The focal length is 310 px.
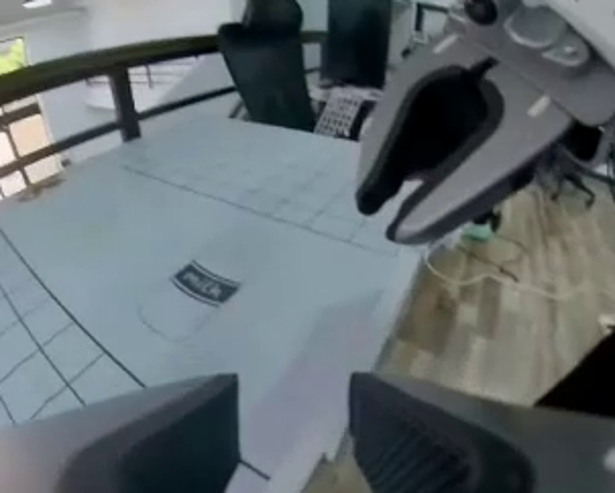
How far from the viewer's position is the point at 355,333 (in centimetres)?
31.3

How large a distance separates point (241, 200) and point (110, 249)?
0.724ft

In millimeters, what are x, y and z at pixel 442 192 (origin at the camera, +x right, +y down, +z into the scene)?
(65, -25, 139)

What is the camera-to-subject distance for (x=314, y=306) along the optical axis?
1.105 ft

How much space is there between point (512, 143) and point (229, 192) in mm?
469

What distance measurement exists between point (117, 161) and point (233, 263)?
494 millimetres

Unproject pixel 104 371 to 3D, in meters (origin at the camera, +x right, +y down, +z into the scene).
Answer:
(-0.197, 0.128, 0.259)

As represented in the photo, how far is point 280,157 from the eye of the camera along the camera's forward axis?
0.652 meters

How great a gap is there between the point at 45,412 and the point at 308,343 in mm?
266

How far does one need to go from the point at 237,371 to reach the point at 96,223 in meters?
0.367

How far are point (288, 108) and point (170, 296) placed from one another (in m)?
1.007

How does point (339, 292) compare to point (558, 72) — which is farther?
point (339, 292)

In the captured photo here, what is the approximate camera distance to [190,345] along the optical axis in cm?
29.3

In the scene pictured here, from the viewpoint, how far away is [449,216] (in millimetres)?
137

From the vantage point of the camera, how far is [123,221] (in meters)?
0.453

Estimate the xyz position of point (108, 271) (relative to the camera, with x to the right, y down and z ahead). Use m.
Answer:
(-0.263, 0.038, 0.363)

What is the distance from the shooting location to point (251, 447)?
8.82 inches

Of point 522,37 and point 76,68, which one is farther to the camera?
point 76,68

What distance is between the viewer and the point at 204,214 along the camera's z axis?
1.538 feet

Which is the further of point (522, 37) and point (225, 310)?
point (225, 310)

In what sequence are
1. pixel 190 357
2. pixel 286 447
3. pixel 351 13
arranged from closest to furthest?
pixel 286 447 < pixel 190 357 < pixel 351 13

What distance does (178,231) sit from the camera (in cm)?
43.4

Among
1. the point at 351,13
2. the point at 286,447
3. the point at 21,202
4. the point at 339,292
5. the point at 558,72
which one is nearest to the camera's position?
the point at 558,72
